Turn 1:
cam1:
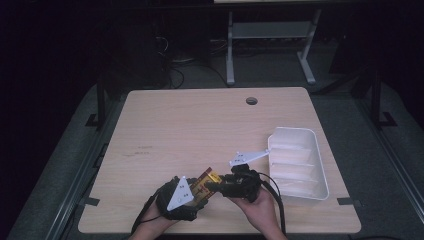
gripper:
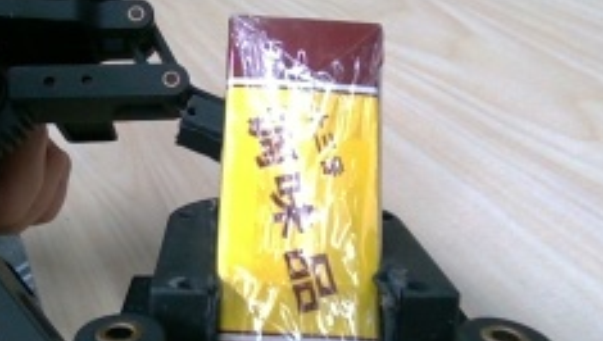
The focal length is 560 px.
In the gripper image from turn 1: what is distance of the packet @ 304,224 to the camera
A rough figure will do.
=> approx. 3 in
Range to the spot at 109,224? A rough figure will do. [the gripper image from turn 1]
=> approx. 11 in
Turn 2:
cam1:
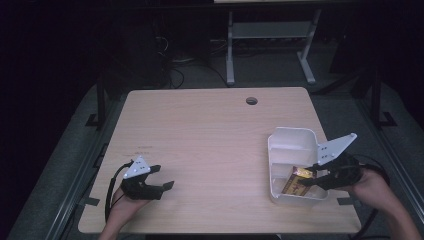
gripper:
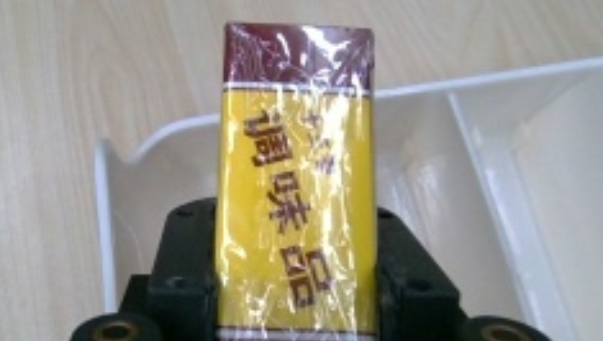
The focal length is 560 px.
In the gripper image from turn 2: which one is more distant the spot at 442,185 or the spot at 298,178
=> the spot at 442,185
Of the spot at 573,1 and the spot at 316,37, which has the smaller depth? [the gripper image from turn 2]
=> the spot at 316,37
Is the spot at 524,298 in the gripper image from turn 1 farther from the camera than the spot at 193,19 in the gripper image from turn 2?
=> no
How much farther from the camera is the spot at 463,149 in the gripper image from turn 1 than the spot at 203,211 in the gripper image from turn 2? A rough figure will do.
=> 6 in
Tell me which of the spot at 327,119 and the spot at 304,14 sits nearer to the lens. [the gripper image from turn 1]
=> the spot at 327,119
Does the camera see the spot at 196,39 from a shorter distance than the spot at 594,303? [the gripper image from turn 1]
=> no
